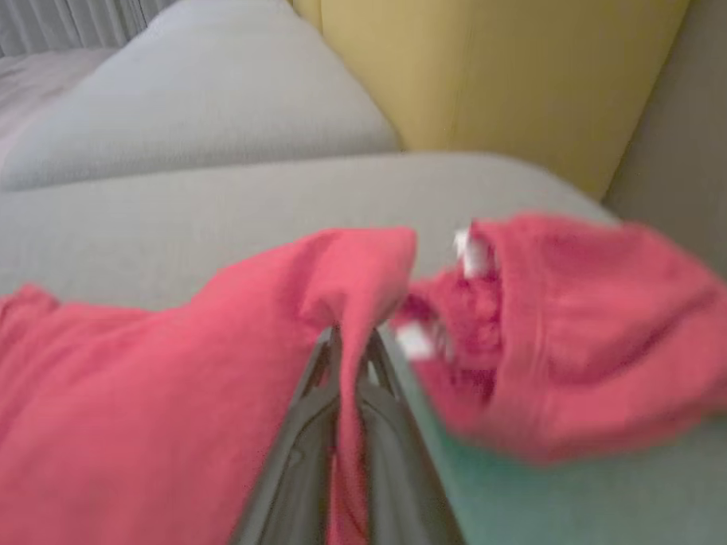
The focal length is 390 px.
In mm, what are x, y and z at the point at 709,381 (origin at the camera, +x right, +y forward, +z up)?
(131, 147, -41)

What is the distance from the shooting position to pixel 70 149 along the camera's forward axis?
48.9cm

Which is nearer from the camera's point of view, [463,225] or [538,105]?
[463,225]

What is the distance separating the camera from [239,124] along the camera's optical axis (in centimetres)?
53.2

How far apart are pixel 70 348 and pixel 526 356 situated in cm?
18.2

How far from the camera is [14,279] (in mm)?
224

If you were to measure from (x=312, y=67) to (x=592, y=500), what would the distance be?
77.4 cm

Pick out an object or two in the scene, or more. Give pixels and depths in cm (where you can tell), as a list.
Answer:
- yellow cushion (487, 60): 48.2 cm
- red cloth (153, 402)

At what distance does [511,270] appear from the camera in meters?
0.172

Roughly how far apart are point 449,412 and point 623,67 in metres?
0.563

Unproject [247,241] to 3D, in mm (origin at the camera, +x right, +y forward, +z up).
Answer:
(-79, 265, 21)

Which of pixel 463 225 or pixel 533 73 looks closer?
pixel 463 225

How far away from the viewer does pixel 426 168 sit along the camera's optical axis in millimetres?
388

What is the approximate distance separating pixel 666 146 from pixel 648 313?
0.530m

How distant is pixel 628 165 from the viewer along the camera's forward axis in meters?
0.612

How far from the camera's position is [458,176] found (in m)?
0.375

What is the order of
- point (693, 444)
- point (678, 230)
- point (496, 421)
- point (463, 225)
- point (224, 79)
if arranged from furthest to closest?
point (224, 79)
point (678, 230)
point (463, 225)
point (693, 444)
point (496, 421)

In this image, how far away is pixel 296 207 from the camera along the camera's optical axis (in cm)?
30.7
